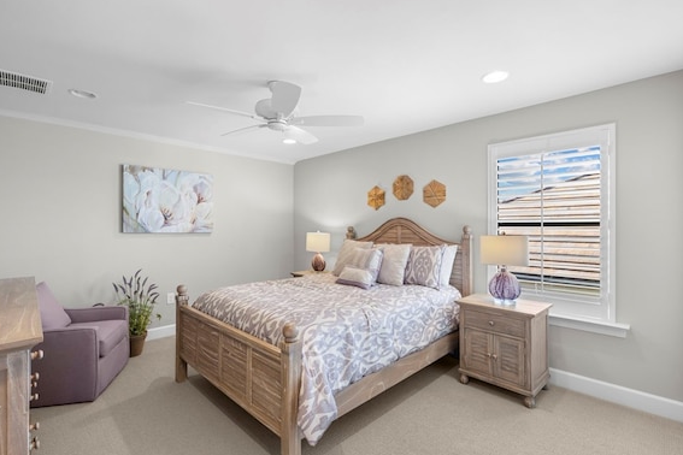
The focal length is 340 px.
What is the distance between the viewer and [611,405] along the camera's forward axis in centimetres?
263

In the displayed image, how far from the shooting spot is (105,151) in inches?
152

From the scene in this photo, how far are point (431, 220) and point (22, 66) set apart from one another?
12.2 ft

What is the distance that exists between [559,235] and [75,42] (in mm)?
3809

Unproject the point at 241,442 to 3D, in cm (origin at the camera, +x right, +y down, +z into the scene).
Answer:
(-64, 139, 219)

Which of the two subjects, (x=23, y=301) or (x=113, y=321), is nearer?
(x=23, y=301)

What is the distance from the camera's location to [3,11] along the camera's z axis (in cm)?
185

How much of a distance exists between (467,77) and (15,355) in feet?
9.76

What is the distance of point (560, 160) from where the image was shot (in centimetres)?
301

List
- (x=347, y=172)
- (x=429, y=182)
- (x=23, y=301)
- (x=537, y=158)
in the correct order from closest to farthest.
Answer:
(x=23, y=301) → (x=537, y=158) → (x=429, y=182) → (x=347, y=172)

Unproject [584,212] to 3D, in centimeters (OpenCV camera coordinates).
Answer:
(203, -12, 287)

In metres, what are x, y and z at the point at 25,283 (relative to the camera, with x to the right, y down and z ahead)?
(-2.26, 0.41, 2.48)

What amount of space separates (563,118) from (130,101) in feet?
12.4

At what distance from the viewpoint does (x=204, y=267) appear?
15.2 feet

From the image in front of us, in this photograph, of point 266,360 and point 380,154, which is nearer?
point 266,360

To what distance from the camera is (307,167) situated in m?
5.49

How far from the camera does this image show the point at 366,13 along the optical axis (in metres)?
1.87

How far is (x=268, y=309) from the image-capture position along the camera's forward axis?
2.42 metres

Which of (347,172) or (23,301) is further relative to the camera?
(347,172)

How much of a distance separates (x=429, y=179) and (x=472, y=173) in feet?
1.67

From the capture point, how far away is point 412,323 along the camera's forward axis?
109 inches

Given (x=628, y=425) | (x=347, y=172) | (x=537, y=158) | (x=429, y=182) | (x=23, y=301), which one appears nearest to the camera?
(x=23, y=301)

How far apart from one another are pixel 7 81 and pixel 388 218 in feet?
12.2
